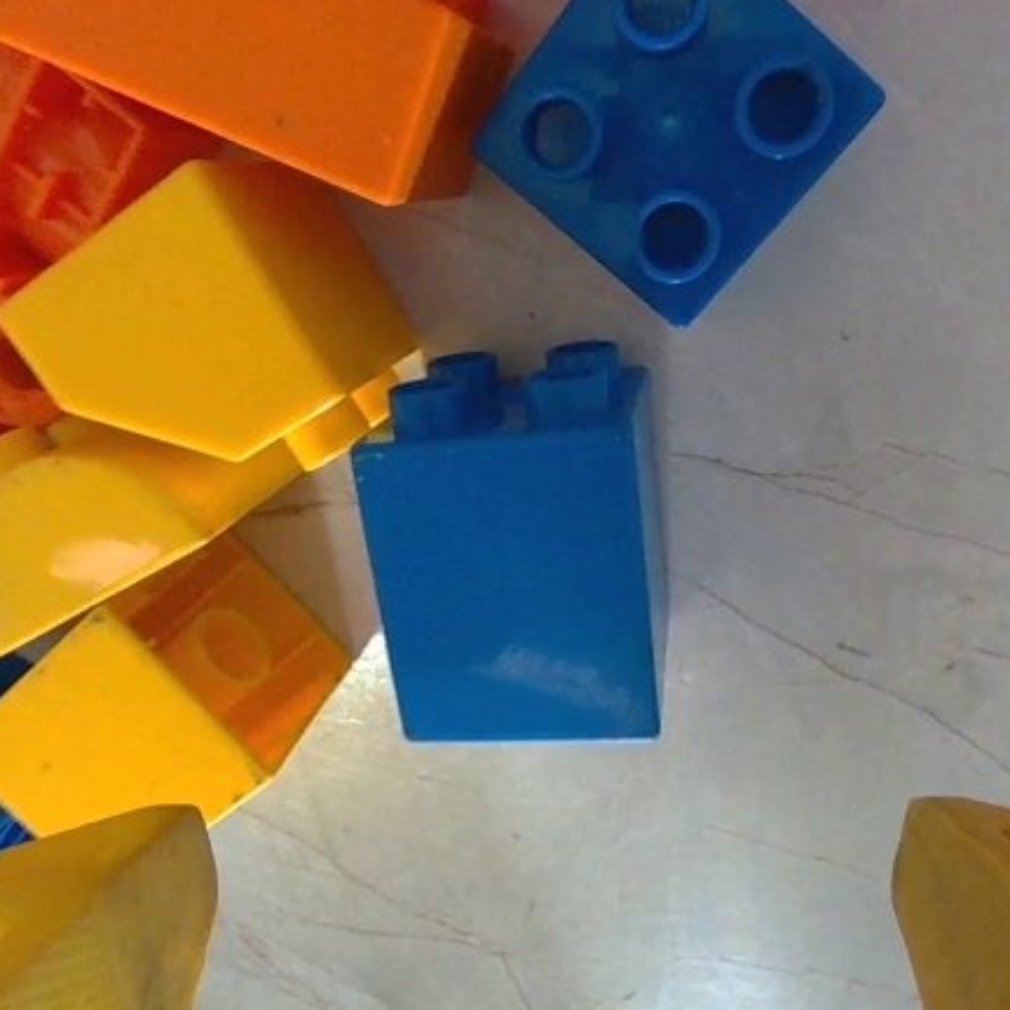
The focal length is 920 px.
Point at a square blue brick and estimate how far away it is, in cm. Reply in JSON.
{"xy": [678, 118], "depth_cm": 9.4}
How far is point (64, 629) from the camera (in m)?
0.126
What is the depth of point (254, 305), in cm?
9.8
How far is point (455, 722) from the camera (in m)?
0.112
